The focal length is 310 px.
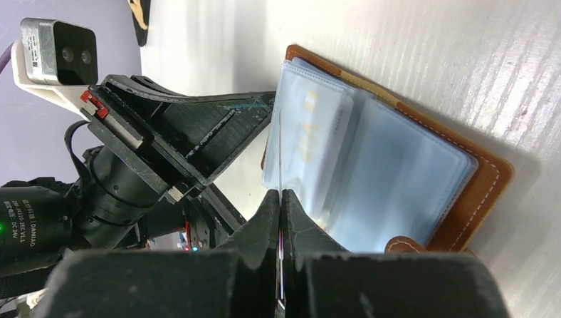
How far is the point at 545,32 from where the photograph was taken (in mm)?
103

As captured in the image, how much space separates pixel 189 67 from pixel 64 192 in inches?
8.54

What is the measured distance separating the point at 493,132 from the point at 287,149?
125 mm

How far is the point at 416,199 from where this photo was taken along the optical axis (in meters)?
0.138

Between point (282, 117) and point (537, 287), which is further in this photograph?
point (282, 117)

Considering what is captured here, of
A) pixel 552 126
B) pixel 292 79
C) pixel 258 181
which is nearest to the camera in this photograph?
pixel 552 126

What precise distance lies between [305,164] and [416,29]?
0.326 ft

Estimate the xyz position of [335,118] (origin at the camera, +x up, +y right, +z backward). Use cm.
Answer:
(2.2, 3.1, -17.1)

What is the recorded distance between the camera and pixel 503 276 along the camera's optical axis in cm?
12.4

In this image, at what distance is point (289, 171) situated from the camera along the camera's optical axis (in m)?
0.220

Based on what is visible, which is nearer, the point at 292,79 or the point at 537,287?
the point at 537,287

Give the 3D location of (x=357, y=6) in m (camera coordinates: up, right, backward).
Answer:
(0.082, 0.042, -0.165)

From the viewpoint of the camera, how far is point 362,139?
15.8cm

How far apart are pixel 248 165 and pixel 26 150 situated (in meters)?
0.531

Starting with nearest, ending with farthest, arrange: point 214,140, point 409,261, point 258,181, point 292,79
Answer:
point 409,261 < point 292,79 < point 214,140 < point 258,181

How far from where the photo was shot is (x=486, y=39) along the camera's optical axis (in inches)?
4.63

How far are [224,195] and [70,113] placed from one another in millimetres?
440

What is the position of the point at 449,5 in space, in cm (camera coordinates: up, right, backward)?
(6.4, 7.1, -12.7)

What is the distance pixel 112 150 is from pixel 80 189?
52mm

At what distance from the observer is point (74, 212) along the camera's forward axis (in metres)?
0.219

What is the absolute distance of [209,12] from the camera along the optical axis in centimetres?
31.8

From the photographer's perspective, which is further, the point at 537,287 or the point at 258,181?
the point at 258,181

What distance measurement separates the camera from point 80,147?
61.9 cm
